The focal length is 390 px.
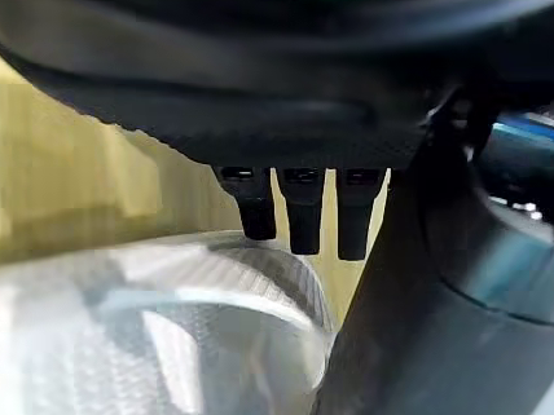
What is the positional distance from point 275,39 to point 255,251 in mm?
129

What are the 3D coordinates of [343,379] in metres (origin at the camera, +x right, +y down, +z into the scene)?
(0.014, 0.037, 0.080)

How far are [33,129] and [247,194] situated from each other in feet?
0.282

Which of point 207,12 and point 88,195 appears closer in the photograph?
point 207,12

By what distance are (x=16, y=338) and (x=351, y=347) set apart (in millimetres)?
113

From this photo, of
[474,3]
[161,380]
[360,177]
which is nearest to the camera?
[474,3]

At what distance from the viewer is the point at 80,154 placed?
0.182m

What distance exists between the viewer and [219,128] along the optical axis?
0.066 metres

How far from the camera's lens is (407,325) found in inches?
2.41

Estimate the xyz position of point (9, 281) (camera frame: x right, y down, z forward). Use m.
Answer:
(-0.085, 0.024, 0.140)

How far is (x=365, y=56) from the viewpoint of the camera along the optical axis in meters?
0.047

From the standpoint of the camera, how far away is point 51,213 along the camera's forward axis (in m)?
0.166

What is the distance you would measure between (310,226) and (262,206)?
0.072 feet

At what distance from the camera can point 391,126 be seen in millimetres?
60

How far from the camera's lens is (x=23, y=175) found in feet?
0.523

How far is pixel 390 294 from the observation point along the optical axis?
2.54 inches

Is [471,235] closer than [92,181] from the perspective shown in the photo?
Yes

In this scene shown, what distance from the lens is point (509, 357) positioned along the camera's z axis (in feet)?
0.179

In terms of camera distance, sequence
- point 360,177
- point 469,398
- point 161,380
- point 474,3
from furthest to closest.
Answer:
1. point 161,380
2. point 360,177
3. point 469,398
4. point 474,3

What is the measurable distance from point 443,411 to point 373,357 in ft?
0.051

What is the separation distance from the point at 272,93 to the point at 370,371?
0.170ft

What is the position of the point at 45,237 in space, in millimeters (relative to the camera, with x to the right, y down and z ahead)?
(-85, 12, 163)

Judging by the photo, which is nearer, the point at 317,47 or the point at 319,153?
the point at 317,47
